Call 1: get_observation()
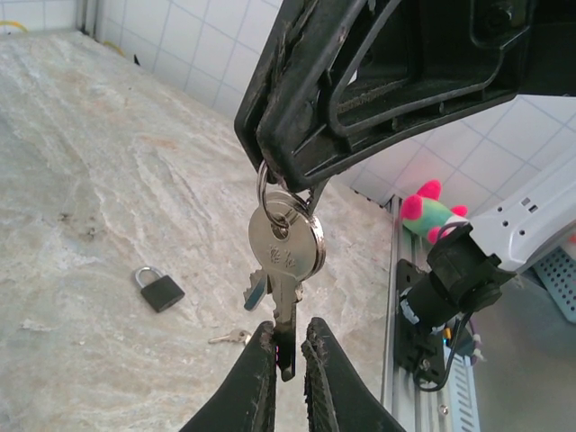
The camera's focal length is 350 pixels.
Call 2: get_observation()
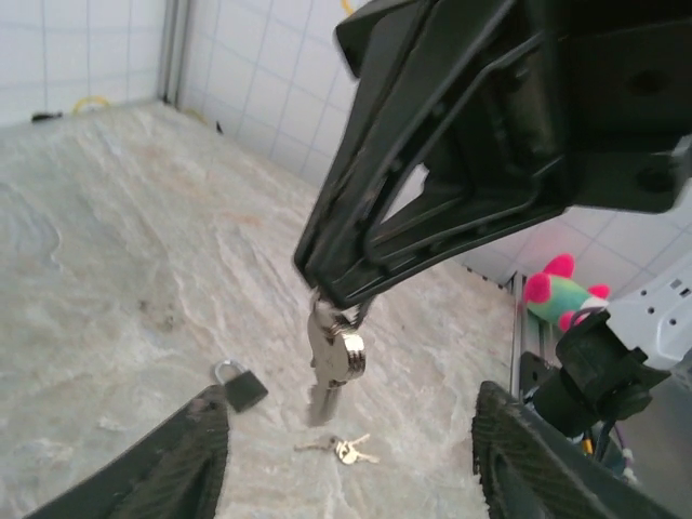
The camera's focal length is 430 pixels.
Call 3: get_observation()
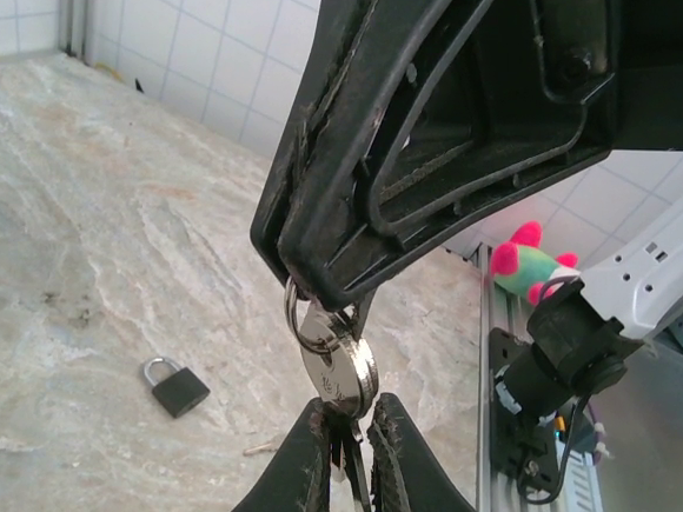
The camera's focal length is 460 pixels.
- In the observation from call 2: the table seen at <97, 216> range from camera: 48.2 centimetres.
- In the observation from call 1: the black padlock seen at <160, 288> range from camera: 34.7 centimetres.
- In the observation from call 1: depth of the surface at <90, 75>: 57.8 centimetres.
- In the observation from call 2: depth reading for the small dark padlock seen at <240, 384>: 37.4 centimetres.
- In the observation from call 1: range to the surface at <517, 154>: 64.1 centimetres.
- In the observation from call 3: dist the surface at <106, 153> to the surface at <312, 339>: 55.5 centimetres.
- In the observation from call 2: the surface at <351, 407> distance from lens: 41.0 centimetres.
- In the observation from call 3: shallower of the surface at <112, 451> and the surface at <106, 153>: The surface at <112, 451>.
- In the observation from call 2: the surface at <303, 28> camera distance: 68.7 centimetres.
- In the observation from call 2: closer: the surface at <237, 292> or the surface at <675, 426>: The surface at <237, 292>.
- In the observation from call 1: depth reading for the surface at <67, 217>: 36.9 centimetres.
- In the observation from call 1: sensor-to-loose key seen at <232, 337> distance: 35.3 centimetres.
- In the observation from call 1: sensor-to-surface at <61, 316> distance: 29.8 centimetres.
